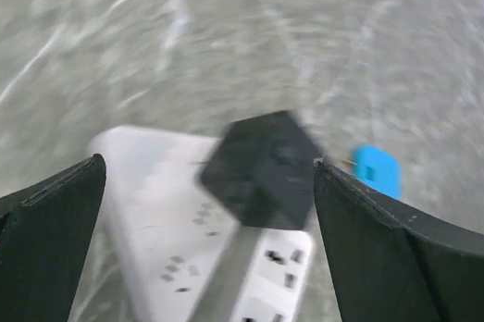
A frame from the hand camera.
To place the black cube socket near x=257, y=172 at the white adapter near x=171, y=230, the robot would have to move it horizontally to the left in the image.
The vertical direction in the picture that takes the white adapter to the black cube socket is up.
